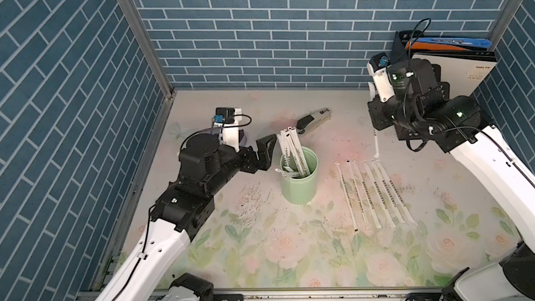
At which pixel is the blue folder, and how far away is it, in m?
(466, 42), 0.969 m
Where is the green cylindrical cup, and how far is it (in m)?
(301, 190), 0.874 m
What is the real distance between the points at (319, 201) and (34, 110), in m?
0.73
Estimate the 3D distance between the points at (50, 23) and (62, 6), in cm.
5.8
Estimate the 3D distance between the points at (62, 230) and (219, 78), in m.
0.70
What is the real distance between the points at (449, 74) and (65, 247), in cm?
111.4
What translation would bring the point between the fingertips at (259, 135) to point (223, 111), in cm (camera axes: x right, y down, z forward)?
-5.4, -5.5, -12.4
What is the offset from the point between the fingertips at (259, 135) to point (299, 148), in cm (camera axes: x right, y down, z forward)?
9.1, 4.3, 12.8
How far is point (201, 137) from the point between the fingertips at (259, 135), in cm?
19.4
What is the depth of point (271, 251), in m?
0.85
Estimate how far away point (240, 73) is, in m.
1.22
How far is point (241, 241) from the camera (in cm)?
86.4
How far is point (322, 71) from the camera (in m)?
1.22
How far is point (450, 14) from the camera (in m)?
1.03
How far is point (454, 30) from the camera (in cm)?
106.9
